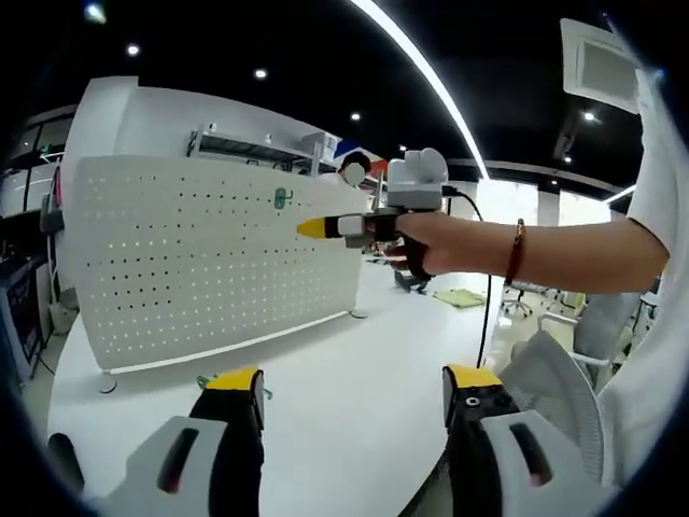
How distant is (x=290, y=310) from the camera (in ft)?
1.716

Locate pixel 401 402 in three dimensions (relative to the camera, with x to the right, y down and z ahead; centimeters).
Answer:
(8.6, 23.3, 32.5)

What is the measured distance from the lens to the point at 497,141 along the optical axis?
10.316 ft

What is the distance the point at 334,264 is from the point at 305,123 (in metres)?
3.398

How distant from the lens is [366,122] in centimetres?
351.7

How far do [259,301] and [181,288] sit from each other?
17.5 cm

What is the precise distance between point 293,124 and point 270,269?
332.6 centimetres

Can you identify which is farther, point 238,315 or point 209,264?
point 238,315

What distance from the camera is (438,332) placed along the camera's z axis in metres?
0.603

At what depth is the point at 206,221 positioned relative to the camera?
334mm

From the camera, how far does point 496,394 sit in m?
0.067

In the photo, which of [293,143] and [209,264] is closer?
[209,264]

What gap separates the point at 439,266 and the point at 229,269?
358mm

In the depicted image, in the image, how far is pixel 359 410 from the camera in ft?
0.993

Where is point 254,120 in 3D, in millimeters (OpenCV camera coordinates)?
(-1283, -1938, 2437)

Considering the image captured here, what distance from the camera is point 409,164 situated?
0.233 m

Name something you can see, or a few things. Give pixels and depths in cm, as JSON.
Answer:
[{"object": "small green hook", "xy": [282, 198], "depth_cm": 44.4}, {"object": "white table", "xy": [345, 355], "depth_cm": 46.2}, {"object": "white pegboard mounting plate", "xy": [194, 259], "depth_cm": 32.9}]

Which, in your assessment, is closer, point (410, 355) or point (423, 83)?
point (410, 355)
